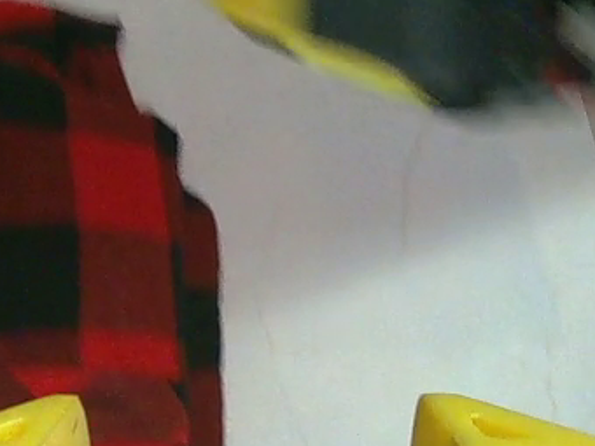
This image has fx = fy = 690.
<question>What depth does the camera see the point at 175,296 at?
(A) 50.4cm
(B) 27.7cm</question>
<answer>B</answer>
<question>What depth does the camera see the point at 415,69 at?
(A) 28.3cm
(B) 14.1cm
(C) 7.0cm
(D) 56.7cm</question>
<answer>B</answer>
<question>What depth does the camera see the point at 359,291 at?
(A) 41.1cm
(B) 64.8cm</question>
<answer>A</answer>
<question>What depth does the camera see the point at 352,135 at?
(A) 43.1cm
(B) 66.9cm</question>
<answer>A</answer>
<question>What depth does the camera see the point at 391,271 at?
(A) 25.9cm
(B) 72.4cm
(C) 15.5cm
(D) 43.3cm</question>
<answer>D</answer>
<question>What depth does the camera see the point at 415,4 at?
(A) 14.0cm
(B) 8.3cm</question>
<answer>A</answer>
